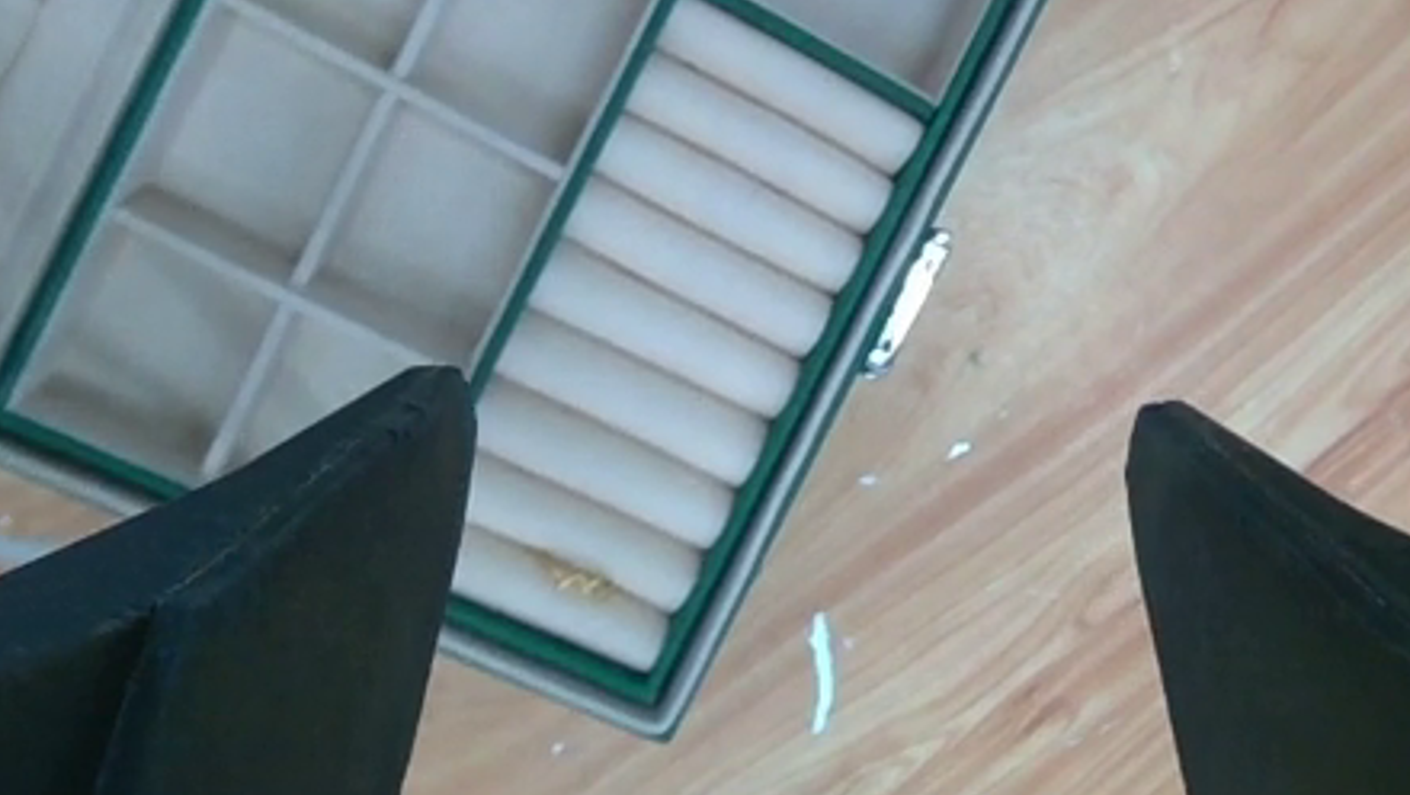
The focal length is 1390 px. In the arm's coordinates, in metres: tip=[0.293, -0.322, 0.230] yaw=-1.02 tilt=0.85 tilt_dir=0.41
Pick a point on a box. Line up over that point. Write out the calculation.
Box: pixel (472, 65)
Where the gripper would land: (691, 295)
Gap right in the image ≈ -0.049 m
Gap up in the image ≈ 0.050 m
Image right, in the arm's axes = (cos(yaw), sin(yaw)) = (cos(-1.02), sin(-1.02)) = (0.523, -0.852)
Image up, in the arm's axes = (-sin(yaw), cos(yaw)) = (0.852, 0.523)
Move = gap right · image right + gap up · image up = -0.049 · (0.523, -0.852) + 0.050 · (0.852, 0.523) = (0.017, 0.068) m
Target = tip + move = (0.293, -0.322) + (0.017, 0.068) = (0.310, -0.254) m
Length of the move = √(0.017² + 0.068²) = 0.070 m
Lined up already (within 0.02 m)? 0.070 ≥ 0.02, so no
